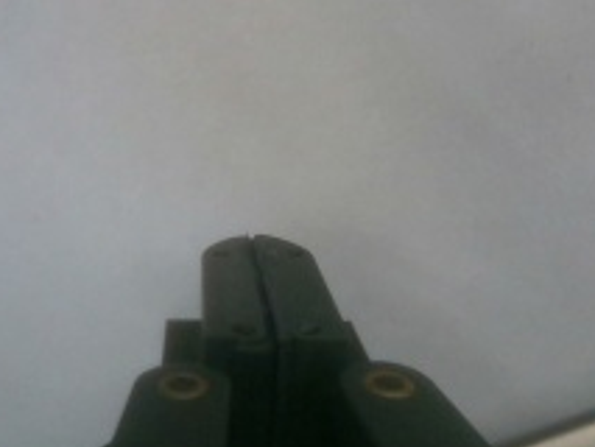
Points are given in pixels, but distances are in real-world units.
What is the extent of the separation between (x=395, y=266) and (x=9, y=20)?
0.12 meters

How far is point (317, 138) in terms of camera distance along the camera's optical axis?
142 mm

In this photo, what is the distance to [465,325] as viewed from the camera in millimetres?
130

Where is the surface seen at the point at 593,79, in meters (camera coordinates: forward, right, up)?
(0.146, 0.064, 0.031)

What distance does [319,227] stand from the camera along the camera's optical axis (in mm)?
136

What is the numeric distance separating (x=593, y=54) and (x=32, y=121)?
0.13m

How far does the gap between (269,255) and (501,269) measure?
61 millimetres

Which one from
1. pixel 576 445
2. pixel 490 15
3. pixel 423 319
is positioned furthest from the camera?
pixel 490 15

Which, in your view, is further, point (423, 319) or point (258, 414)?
point (423, 319)

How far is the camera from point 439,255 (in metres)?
0.13

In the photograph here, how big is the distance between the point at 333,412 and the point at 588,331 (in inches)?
3.22

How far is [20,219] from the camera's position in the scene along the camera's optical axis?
0.14 m

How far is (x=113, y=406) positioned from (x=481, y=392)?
75 millimetres

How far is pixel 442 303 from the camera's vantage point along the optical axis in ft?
0.43

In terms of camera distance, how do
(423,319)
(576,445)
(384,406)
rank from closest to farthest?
(384,406), (576,445), (423,319)

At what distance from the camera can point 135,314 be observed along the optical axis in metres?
0.13

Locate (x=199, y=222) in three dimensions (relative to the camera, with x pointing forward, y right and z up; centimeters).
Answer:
(13.6, -2.2, 0.0)

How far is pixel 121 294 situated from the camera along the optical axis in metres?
0.13

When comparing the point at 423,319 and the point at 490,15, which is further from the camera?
the point at 490,15

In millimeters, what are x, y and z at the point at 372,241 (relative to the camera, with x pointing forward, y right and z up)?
(135, 16, -4)

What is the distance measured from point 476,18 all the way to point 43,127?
10.6 centimetres

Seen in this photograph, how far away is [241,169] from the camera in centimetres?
14.0
